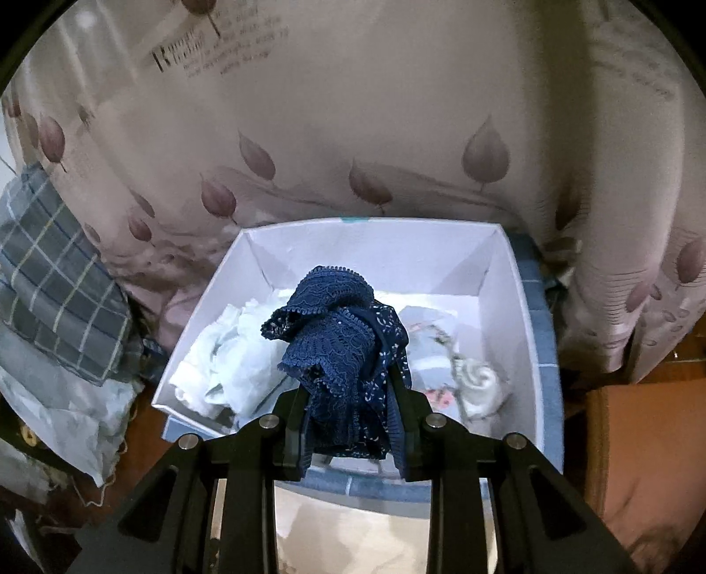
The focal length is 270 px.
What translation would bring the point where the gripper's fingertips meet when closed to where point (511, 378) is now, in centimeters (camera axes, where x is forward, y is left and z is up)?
(4.9, -12.1, -2.3)

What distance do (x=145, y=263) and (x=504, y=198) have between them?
2.439 ft

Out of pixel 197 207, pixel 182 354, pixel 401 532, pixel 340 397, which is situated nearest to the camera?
pixel 340 397

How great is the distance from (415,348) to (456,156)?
0.629 ft

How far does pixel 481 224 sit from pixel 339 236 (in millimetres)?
142

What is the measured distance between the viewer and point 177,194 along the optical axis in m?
0.348

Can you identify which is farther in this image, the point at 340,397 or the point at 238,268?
the point at 238,268

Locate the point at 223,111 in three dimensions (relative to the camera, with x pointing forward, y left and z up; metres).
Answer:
(0.220, 0.142, 0.209)

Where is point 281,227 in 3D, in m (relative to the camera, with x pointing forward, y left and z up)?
(0.275, 0.076, 0.079)

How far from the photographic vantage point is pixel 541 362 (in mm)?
249

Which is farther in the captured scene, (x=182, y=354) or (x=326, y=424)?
(x=182, y=354)

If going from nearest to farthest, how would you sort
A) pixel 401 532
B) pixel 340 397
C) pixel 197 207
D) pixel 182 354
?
pixel 340 397
pixel 182 354
pixel 401 532
pixel 197 207

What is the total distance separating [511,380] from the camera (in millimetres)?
178

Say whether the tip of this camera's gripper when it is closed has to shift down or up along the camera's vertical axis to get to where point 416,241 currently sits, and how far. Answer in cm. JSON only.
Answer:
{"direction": "up", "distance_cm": 9.7}

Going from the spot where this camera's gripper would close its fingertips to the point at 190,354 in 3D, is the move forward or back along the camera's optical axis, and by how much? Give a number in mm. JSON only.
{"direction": "forward", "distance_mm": 63}

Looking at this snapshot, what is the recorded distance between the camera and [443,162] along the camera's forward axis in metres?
0.237

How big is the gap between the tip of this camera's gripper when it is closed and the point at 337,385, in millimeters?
41

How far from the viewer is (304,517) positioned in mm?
299

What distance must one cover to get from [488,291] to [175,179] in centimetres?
45.4

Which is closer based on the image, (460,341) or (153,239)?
(460,341)

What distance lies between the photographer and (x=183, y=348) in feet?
0.647

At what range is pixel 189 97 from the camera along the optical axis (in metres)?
0.203

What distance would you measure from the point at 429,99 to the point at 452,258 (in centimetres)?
16.2

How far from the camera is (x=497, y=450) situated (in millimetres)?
65

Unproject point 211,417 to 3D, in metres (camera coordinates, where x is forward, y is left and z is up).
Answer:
(0.178, 0.111, -0.091)

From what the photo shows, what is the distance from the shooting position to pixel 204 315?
0.222 metres

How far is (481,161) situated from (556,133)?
93 millimetres
